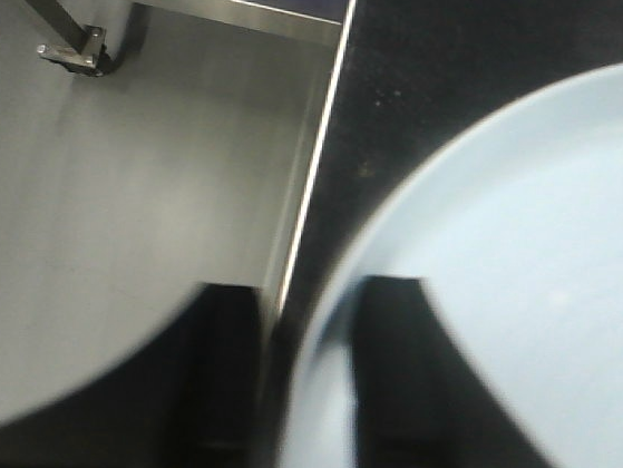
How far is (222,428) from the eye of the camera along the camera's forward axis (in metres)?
0.084

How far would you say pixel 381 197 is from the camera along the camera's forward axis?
143mm

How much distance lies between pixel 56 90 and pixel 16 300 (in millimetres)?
376

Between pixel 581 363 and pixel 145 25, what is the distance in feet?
3.345

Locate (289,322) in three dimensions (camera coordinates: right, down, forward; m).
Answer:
(-0.006, 0.022, 0.139)

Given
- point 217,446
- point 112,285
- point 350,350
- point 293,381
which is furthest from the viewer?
point 112,285

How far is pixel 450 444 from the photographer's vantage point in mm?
73

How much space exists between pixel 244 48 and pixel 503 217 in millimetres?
927

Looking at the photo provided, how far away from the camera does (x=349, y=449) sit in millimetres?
134

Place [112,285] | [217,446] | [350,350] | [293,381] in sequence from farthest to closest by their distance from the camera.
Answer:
[112,285], [293,381], [350,350], [217,446]

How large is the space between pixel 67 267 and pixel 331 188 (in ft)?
2.951

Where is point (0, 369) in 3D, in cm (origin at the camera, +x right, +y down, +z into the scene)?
(-51.2, 22.2, 91.5)

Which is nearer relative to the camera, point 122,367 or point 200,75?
point 122,367

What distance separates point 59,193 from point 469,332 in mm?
942

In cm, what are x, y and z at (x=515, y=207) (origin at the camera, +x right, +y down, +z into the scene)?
(5.3, -0.7, 14.5)

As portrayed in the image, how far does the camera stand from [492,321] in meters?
0.147

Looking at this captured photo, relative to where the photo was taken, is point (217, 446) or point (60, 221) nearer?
point (217, 446)

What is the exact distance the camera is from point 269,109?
97.3 cm

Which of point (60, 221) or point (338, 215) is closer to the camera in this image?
point (338, 215)

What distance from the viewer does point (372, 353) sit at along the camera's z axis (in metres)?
0.094

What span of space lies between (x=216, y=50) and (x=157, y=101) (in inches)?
5.67

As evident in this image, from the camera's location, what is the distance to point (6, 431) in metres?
0.065

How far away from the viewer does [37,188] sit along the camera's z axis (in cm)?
95.2
